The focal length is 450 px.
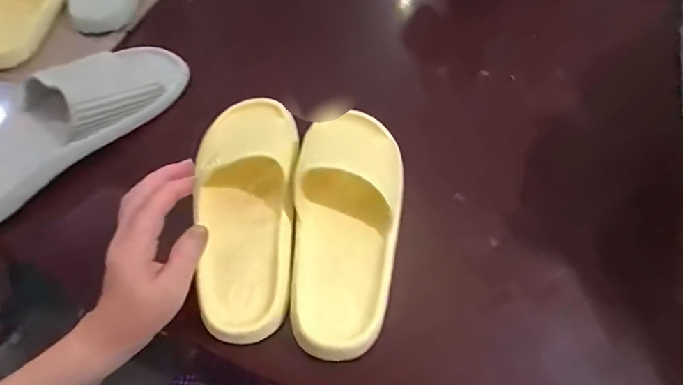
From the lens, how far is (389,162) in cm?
44.8

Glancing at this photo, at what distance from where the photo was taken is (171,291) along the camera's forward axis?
0.34m

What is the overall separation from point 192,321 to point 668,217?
0.55m

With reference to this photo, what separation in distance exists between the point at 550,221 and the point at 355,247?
0.28m

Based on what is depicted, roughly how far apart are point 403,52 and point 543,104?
18.88 inches

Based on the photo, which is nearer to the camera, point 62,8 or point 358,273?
point 358,273

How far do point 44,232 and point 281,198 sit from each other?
0.29 meters

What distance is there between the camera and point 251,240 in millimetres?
427

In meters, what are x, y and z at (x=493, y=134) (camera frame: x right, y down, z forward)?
(0.179, -0.068, 0.522)

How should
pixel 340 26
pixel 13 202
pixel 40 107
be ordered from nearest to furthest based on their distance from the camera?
1. pixel 13 202
2. pixel 40 107
3. pixel 340 26

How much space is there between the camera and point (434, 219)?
0.55 m

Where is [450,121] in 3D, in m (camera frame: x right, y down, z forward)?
(0.125, -0.081, 0.510)

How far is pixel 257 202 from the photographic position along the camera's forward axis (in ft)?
1.46

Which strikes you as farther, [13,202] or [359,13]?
[359,13]

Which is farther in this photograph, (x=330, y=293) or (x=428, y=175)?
(x=428, y=175)

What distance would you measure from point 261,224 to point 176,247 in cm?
10.4

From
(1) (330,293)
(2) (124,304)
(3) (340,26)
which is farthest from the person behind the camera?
(3) (340,26)

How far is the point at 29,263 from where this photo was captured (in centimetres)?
76.1

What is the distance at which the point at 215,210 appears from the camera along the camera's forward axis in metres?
0.45

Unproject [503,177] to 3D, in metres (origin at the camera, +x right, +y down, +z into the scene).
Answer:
(0.196, -0.018, 0.539)

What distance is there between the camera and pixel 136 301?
0.33m

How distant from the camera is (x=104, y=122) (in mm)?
481

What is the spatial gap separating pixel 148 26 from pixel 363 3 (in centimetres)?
37.9
